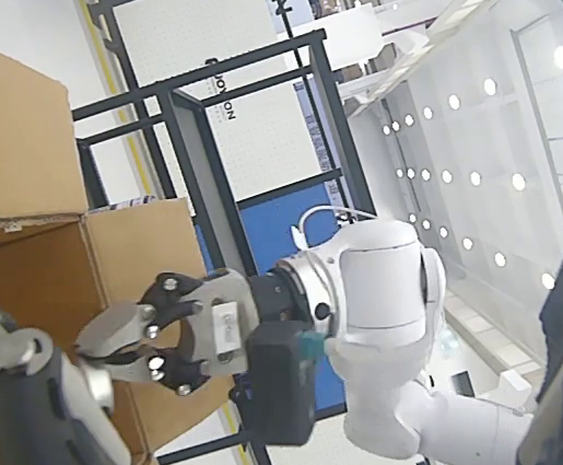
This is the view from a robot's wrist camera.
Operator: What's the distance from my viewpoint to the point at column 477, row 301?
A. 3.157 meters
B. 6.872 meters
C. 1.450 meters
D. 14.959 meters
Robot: B. 6.872 meters
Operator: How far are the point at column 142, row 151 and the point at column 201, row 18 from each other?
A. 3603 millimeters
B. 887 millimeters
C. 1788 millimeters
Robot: B. 887 millimeters
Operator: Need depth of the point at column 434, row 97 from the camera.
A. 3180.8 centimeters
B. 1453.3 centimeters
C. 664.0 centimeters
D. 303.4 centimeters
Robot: C. 664.0 centimeters
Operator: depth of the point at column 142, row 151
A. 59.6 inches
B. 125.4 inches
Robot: B. 125.4 inches
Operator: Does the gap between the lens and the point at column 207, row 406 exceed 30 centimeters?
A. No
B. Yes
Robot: B. Yes
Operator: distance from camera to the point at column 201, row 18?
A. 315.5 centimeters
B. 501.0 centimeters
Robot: A. 315.5 centimeters
